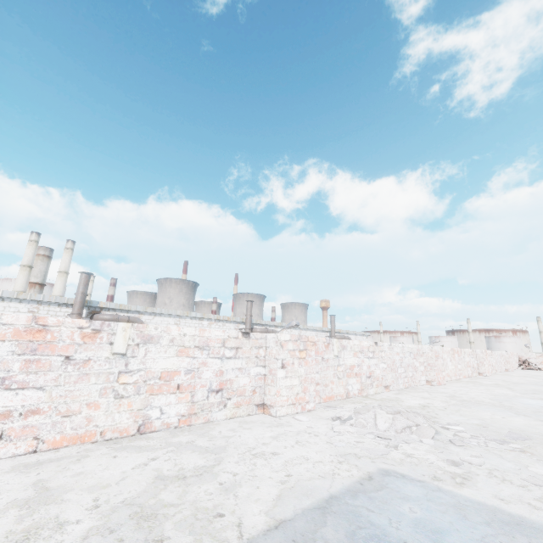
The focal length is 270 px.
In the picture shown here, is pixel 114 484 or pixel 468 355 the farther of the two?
pixel 468 355

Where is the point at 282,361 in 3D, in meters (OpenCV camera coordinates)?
(0.11, 0.93, 2.81)

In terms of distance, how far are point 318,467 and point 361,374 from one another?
278cm

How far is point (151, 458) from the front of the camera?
1614 mm

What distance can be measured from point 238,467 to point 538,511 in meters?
1.42

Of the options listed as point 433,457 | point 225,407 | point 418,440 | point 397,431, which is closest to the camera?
point 433,457

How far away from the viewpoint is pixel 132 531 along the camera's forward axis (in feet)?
3.25

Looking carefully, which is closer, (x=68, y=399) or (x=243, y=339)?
(x=68, y=399)

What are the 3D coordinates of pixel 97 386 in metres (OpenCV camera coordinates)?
(-1.20, 0.80, 1.88)

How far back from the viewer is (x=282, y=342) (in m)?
2.86

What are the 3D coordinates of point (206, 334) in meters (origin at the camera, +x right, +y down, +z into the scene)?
(-0.60, 0.58, 2.50)

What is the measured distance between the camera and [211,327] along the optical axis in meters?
24.2

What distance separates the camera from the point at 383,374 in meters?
4.55

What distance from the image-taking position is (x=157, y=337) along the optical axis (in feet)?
7.24

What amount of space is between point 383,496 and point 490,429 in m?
1.96

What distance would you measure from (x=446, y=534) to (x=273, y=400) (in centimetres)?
180

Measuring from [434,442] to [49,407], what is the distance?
2.72 meters

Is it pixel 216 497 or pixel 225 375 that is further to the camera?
pixel 225 375

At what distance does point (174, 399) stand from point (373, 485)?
5.09 ft

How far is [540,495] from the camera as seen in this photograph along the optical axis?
1.36m

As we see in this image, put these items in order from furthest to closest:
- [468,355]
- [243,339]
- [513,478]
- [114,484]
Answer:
[468,355]
[243,339]
[513,478]
[114,484]

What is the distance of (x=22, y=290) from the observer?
202 feet

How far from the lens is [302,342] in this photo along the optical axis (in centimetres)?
306
